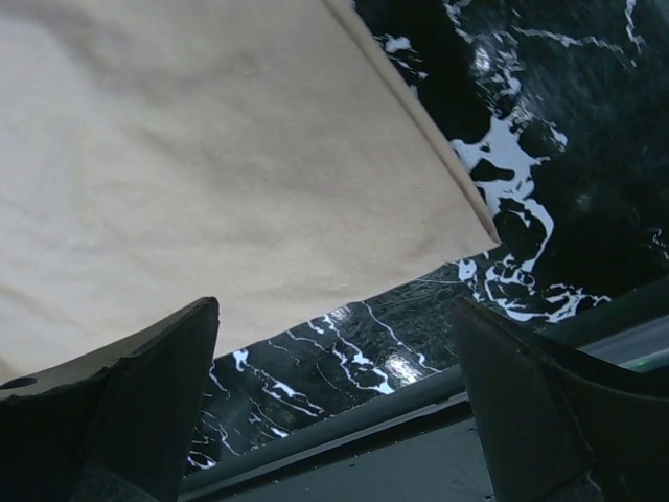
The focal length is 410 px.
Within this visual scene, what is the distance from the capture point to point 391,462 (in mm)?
303

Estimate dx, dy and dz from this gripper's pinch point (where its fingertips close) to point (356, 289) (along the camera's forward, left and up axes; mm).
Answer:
(65, -11, 2)

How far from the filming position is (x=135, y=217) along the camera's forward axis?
0.707ft

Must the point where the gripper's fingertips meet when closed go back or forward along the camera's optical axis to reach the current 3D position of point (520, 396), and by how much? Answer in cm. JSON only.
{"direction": "back", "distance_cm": 5.3}

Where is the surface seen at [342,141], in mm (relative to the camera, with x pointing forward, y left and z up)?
(171, -1, 47)

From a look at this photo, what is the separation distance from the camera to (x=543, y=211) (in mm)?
173

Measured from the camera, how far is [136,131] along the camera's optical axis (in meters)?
0.19

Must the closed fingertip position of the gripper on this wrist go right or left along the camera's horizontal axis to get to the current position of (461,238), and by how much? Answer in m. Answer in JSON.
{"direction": "right", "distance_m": 0.058}

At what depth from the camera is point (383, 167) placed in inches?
6.83

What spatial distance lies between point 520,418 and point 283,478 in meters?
0.31

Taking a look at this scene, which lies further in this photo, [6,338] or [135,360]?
[6,338]

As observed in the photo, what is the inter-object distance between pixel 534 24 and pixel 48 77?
7.86 inches

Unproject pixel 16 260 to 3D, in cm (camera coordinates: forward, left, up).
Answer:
(25.4, 20.3, -0.3)

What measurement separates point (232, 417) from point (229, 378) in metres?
0.05

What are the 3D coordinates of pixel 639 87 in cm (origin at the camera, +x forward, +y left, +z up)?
(14.0, -10.4, 5.8)

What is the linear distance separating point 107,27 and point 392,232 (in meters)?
0.15

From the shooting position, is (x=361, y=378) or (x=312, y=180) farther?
(x=361, y=378)

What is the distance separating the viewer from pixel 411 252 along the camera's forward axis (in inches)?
7.69

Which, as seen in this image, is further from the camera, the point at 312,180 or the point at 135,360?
the point at 312,180

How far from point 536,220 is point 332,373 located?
0.15m

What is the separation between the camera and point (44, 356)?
1.021 ft

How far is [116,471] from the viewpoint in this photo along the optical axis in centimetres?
8.2

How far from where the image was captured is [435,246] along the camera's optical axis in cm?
19.1

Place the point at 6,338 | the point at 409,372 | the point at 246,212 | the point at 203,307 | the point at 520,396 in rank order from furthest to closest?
the point at 6,338, the point at 409,372, the point at 246,212, the point at 203,307, the point at 520,396

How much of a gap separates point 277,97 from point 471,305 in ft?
0.36

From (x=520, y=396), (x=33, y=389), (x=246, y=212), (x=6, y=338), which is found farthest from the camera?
(x=6, y=338)

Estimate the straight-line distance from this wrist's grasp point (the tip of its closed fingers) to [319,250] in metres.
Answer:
0.06
